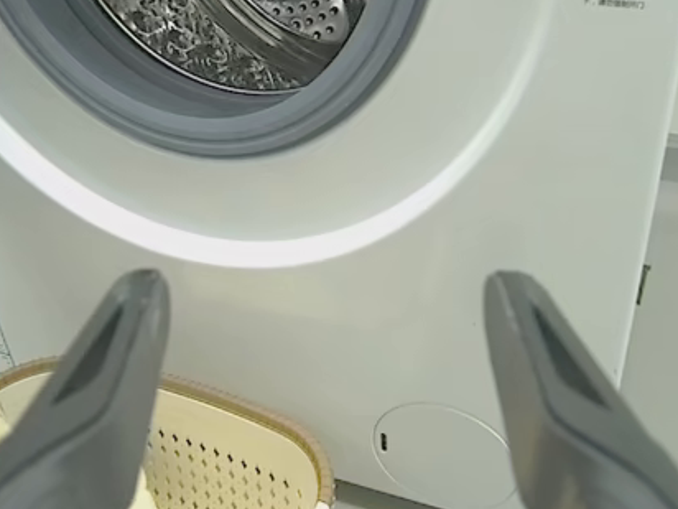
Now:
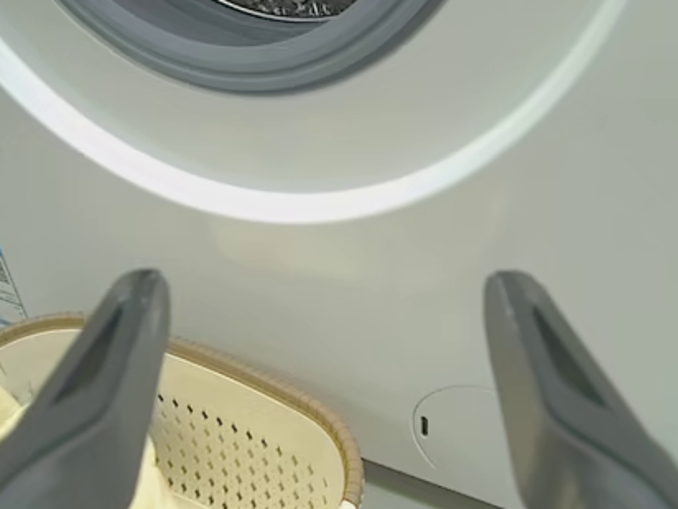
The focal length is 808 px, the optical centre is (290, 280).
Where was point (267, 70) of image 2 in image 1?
[237, 138]
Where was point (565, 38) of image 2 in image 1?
[482, 110]
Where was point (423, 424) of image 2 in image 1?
[383, 440]
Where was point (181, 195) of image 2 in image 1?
[162, 246]
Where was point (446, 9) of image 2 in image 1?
[386, 87]
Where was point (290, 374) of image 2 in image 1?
[262, 402]
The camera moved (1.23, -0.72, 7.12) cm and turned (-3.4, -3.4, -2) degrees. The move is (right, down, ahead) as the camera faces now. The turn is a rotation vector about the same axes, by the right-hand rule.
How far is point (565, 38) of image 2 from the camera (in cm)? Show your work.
Same point in image 1: (482, 110)
Lens distortion: small
With the camera's turn undone = (482, 110) rotated by (3.4, 3.4, 2) degrees = (544, 64)
Disparity in y = 64 - 38 = 26 px
Pixels from centre = 64 - 280 = -216 px
Depth = (focal length · move down - pixels from centre · move ahead) / disparity = (808 · (-0.72) - (-216) · 7.12) / 26 = (-581.76 - (-1537.92)) / 26 = 956.16 / 26 = 36.8 cm
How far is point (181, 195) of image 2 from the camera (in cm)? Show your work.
Same point in image 1: (162, 246)
Lens distortion: small
With the camera's turn undone = (162, 246) rotated by (3.4, 3.4, 2) degrees = (212, 195)
Disparity in x = 212 - 181 = 31 px
Pixels from centre = 212 - 290 = -78 px
Depth = (focal length · move right - pixels from centre · move ahead) / disparity = (808 · 1.23 - (-78) · 7.12) / 31 = (993.84 - (-555.36)) / 31 = 1549.2 / 31 = 50.0 cm
